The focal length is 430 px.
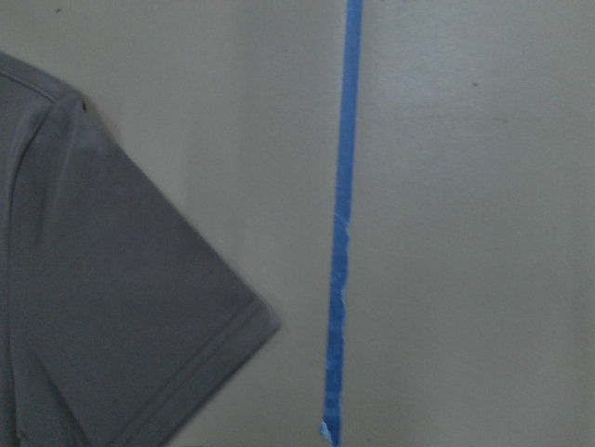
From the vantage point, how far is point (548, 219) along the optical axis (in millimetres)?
247

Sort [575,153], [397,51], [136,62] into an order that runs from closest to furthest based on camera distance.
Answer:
[575,153] < [397,51] < [136,62]

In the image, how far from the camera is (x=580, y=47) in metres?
0.26

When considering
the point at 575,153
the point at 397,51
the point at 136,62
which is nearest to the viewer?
the point at 575,153

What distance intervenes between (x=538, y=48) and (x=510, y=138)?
59 millimetres

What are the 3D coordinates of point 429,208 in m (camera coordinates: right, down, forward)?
(0.078, -0.008, 0.257)

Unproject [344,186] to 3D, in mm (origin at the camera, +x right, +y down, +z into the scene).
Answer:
(28, -22, 265)

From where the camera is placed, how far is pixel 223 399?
256 mm

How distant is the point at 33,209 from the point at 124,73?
0.368 ft

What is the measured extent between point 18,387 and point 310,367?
0.19 metres

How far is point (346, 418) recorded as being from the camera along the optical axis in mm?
246

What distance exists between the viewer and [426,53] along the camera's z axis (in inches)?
10.64

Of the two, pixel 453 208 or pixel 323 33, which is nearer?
pixel 453 208

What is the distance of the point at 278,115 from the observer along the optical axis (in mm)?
278

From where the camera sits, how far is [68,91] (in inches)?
11.87

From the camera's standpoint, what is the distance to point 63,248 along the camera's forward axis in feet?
0.93

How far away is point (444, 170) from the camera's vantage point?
258 millimetres

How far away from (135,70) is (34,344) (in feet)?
0.64

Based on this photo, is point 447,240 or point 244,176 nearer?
point 447,240

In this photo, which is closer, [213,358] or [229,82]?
[213,358]

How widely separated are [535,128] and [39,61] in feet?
1.11

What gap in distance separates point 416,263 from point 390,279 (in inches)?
0.71

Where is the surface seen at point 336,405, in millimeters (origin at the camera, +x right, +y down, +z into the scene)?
(22, 106, 248)
